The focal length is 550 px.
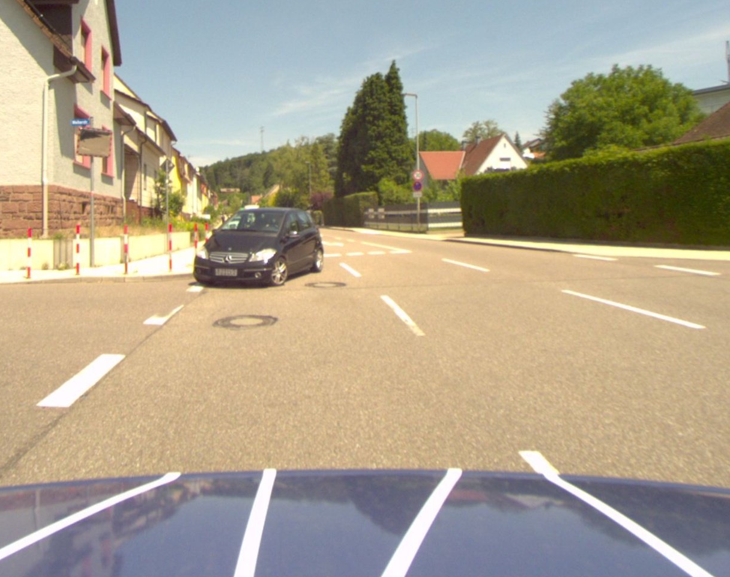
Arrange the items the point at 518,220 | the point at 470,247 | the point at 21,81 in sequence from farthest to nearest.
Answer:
the point at 518,220 > the point at 470,247 > the point at 21,81

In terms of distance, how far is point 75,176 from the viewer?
14211mm

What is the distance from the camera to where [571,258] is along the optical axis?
15.8 m

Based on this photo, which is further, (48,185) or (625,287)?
(48,185)

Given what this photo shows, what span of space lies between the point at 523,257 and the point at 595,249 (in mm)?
2612

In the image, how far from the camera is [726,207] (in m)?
15.8

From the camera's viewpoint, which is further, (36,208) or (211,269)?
(36,208)

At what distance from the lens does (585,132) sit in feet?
199

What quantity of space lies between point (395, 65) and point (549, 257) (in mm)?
36617

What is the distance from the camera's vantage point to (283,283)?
1074 centimetres

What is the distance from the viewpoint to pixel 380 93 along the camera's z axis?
46663 mm

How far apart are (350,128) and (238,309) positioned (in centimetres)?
4529

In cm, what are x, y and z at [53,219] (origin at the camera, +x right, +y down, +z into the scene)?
(-776, -163, 1237)

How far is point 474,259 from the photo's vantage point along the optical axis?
1583cm

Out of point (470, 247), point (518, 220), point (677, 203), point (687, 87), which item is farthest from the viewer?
point (687, 87)

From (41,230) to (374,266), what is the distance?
847 centimetres

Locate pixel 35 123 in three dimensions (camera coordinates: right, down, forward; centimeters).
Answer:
(-822, -400, 1195)

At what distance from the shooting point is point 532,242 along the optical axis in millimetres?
20417

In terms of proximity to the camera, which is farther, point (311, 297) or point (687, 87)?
point (687, 87)

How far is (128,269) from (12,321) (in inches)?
245

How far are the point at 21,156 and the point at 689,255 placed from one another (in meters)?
17.3

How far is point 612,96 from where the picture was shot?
5870cm

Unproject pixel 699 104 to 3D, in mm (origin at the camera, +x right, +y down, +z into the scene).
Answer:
(33020, -19044, 59793)
